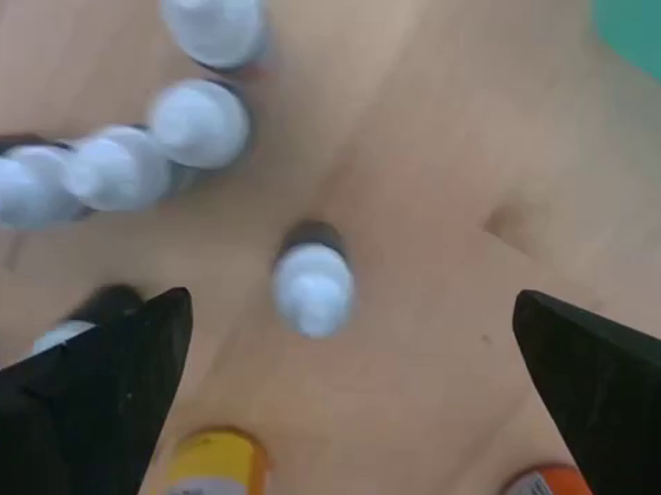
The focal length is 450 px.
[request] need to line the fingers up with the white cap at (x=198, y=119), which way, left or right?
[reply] left
